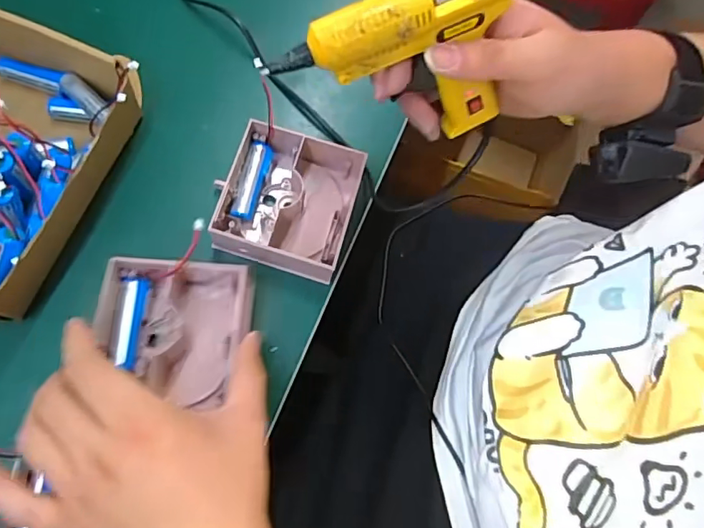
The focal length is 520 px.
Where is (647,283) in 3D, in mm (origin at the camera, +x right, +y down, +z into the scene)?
(195, 10, 385)

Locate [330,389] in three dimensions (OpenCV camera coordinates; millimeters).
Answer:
(-27, 128, 565)

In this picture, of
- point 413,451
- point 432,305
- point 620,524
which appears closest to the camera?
point 620,524

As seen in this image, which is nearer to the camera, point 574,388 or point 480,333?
point 574,388

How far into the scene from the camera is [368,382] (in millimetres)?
564

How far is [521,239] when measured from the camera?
21.52 inches

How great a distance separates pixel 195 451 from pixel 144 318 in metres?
0.133

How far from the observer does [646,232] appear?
395mm

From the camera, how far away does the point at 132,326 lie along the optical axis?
1.235ft

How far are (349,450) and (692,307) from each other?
326 millimetres

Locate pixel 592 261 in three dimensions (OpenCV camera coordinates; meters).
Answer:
(0.177, -0.005, 0.421)

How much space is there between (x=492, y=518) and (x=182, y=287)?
0.276m

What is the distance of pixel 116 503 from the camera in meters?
0.274

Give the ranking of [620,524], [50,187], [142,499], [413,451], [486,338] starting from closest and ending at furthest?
[142,499], [620,524], [50,187], [486,338], [413,451]

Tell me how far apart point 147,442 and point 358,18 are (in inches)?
9.98

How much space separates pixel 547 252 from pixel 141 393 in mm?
371

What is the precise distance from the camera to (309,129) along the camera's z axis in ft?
1.521

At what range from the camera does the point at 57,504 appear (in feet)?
0.925

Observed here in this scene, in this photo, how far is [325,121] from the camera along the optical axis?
0.462m

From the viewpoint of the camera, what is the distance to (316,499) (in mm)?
515

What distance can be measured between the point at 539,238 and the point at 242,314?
0.299m

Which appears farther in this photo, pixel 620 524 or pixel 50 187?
pixel 50 187

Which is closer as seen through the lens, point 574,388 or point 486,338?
point 574,388
